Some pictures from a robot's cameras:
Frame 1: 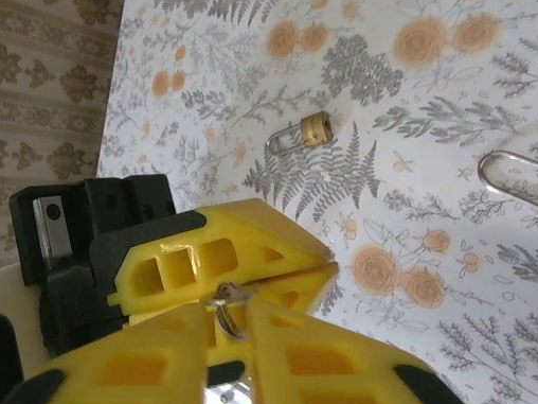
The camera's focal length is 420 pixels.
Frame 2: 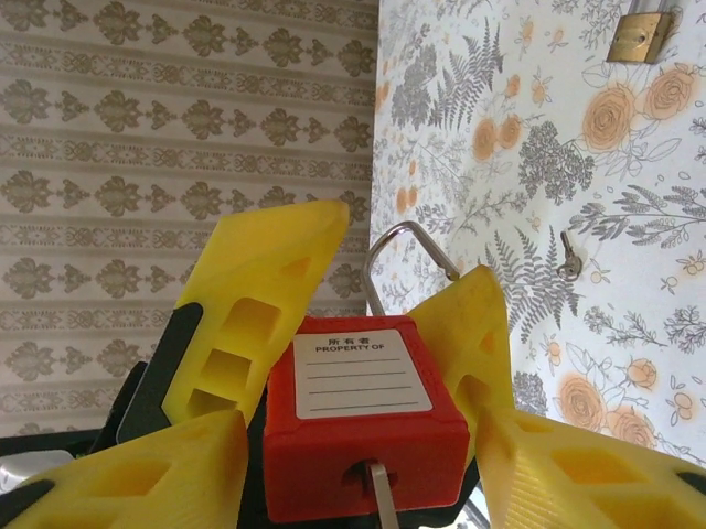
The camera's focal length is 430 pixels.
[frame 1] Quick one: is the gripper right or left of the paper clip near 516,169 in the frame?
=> left
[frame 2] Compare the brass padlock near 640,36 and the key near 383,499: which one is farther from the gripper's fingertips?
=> the brass padlock
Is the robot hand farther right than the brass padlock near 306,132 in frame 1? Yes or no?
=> no
